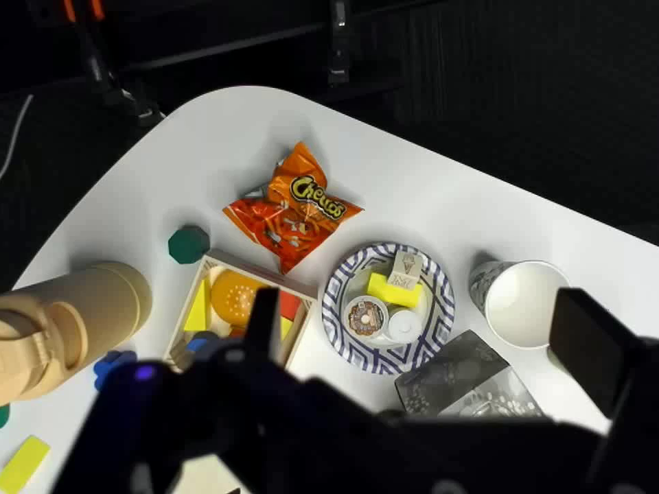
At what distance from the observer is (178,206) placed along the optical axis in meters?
0.59

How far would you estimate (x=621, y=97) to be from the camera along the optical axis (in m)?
1.27

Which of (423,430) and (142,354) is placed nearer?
(423,430)

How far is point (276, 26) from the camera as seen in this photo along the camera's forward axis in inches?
17.49

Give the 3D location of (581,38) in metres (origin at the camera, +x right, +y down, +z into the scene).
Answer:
(0.619, -0.512, 1.255)

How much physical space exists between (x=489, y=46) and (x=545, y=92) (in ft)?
0.59

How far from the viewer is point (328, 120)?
585 mm

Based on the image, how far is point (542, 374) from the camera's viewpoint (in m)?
0.63

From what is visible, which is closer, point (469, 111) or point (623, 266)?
point (623, 266)

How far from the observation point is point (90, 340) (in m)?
0.47

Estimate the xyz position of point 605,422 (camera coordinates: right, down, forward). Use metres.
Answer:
(0.344, 0.220, 0.636)

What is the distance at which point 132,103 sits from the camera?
0.47 m

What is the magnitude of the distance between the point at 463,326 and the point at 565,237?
16.3cm

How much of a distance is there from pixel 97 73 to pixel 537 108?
1147 millimetres

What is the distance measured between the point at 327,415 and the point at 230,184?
0.52 meters

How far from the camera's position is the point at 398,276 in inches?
22.12

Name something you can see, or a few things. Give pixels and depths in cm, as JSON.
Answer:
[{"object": "packet", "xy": [293, 209], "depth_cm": 56.5}]

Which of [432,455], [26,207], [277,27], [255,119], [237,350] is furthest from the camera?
[26,207]
